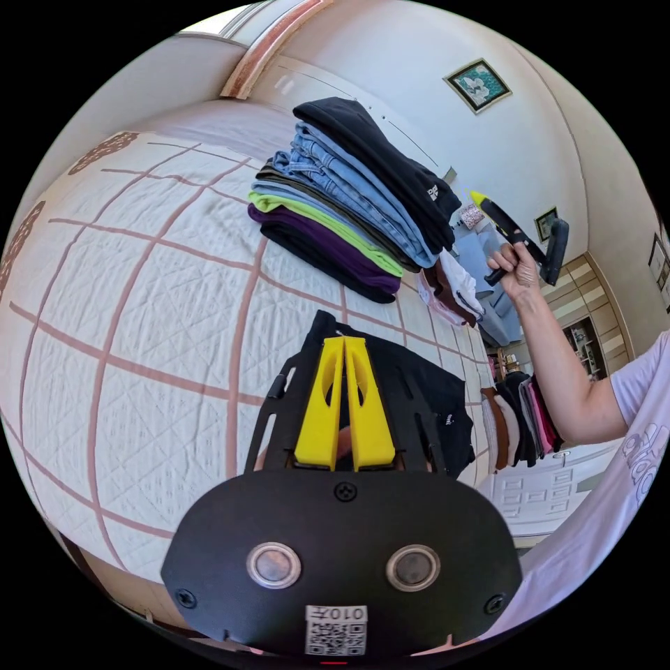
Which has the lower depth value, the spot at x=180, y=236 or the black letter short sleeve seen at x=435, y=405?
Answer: Going with the spot at x=180, y=236.
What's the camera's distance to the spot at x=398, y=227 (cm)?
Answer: About 34.9 cm.
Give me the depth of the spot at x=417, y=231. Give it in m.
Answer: The depth is 0.333 m.
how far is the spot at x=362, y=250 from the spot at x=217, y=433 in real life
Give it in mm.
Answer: 445 mm
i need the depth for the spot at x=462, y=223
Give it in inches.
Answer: About 78.1 in.
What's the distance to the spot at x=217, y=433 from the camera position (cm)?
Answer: Depth: 21.6 cm.
